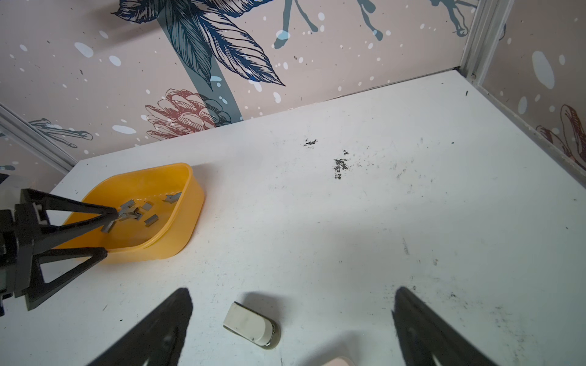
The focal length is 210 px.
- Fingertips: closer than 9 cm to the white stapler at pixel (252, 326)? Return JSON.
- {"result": false}
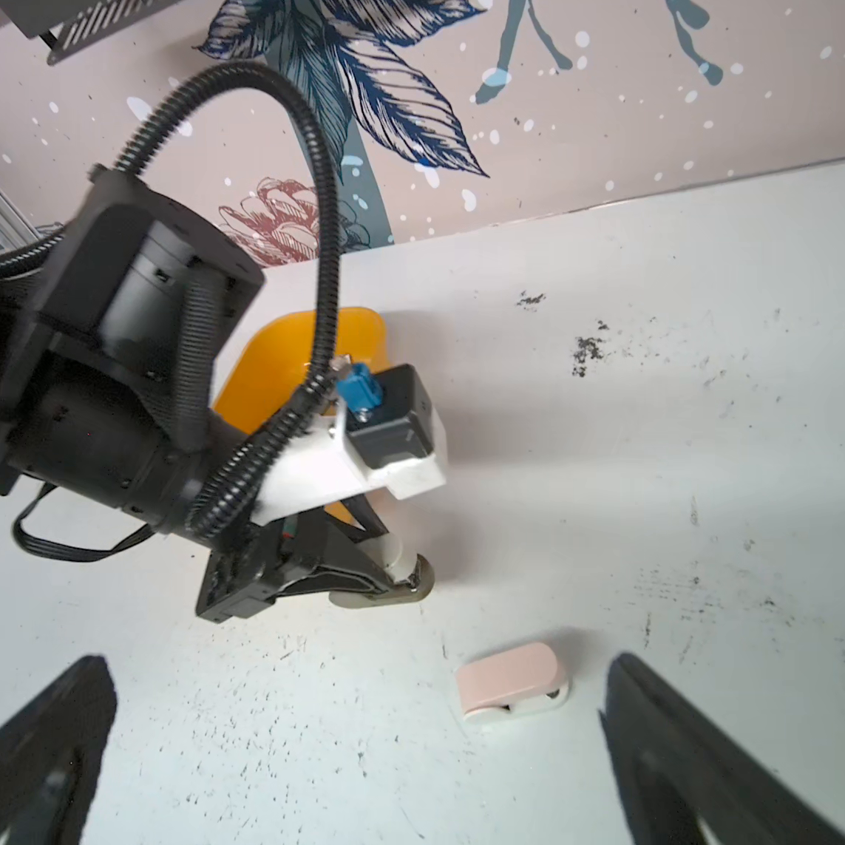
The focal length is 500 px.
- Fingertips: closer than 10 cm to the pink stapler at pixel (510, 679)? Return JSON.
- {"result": false}
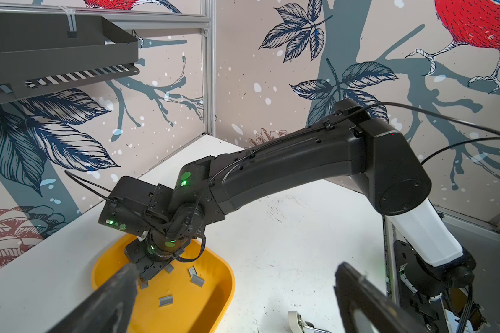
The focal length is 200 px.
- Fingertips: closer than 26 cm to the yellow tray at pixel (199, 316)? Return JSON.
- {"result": false}
